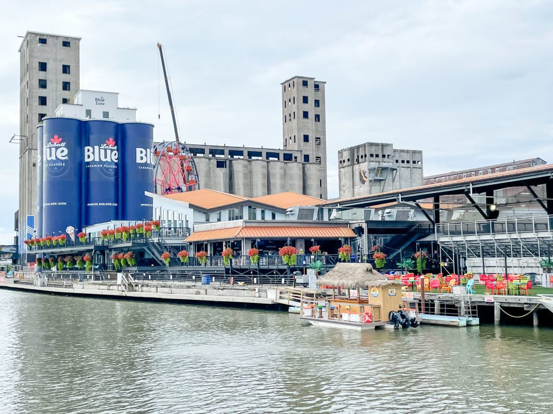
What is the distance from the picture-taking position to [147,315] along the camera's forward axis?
2029 inches

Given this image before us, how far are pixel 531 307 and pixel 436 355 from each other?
10372 mm

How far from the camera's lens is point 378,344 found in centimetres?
3430

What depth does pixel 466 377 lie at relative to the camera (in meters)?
26.8

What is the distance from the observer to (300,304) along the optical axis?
156 ft

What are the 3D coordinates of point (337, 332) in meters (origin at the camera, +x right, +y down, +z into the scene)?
(3.57, 7.40, 39.36)

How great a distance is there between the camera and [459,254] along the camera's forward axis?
62.7m

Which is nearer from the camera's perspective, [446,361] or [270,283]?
[446,361]

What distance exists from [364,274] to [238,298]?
51.0 ft

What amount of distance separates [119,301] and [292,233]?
733 inches

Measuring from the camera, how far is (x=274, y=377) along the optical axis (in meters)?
27.6

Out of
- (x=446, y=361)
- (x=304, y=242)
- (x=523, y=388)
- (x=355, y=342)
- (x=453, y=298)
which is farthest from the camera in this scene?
(x=304, y=242)

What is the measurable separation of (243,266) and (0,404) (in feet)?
128

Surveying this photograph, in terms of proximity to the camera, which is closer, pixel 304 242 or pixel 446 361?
pixel 446 361

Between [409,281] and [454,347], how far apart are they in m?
15.1

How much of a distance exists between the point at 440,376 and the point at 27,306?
50363 mm

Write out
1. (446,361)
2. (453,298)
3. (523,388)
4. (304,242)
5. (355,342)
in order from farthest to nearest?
(304,242) → (453,298) → (355,342) → (446,361) → (523,388)

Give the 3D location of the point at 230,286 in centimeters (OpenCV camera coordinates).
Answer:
(-384, 666, 5558)

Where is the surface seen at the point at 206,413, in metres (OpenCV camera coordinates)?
(-2.38, 7.00, 22.57)

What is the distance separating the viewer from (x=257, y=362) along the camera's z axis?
30.8m

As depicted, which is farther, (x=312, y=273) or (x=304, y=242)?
(x=304, y=242)

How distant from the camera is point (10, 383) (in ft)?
92.3

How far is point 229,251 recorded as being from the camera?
202ft
